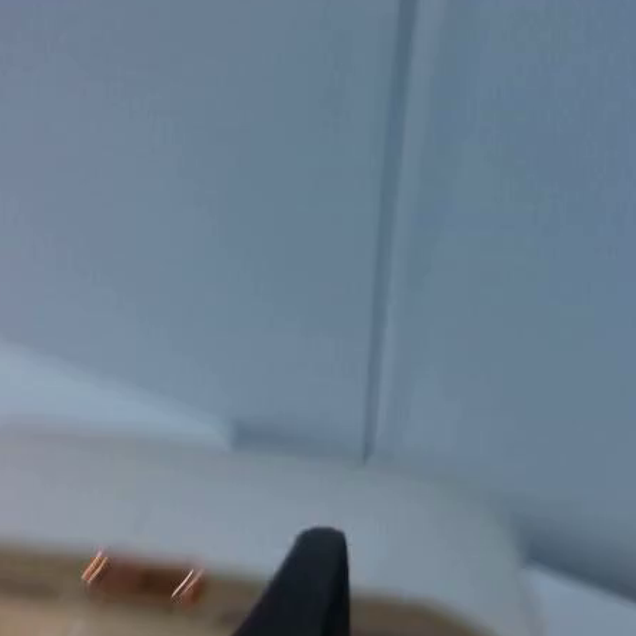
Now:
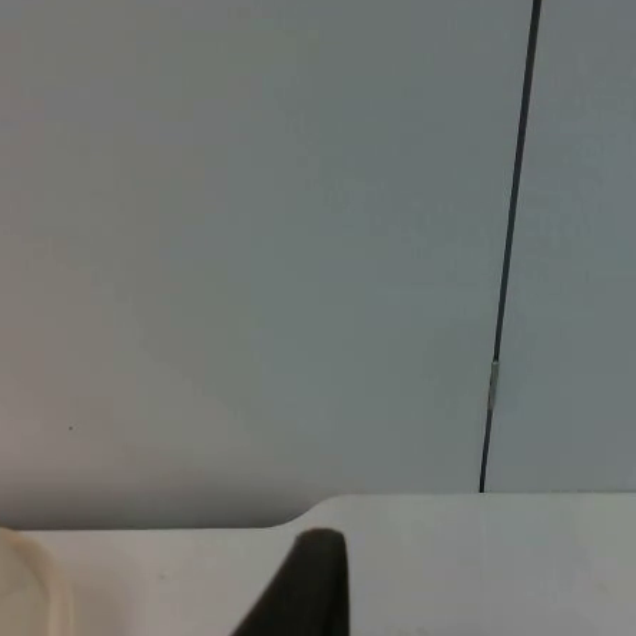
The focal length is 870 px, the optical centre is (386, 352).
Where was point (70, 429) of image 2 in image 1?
[524, 437]
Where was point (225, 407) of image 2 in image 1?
out of view
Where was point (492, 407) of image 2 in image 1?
out of view
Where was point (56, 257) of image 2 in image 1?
[620, 282]
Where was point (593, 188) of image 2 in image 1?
out of view
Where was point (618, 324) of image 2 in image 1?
out of view
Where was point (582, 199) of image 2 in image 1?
out of view
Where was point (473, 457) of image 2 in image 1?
out of view
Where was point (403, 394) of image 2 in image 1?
out of view
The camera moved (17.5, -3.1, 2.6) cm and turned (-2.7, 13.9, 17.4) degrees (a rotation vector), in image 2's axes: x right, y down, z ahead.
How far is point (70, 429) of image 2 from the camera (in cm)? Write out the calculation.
In image 1: (524, 437)
Lens distortion: small
Without the rotation = (524, 437) rotated by (2.7, -13.9, -17.4) degrees = (327, 383)
Disparity in x = 327 - 70 = 257 px
Pixels from centre = 327 - 386 = -59 px
Depth = (focal length * move right - pixels from centre * move ahead) / disparity = (870 * 17.5 - (-59) * 2.6) / 257 = (15225 - (-153.4)) / 257 = 15378.4 / 257 = 59.8 cm
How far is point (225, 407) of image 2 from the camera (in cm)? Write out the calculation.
In image 1: out of view, so can't triangulate
Depth by eye ~ 59.1 cm
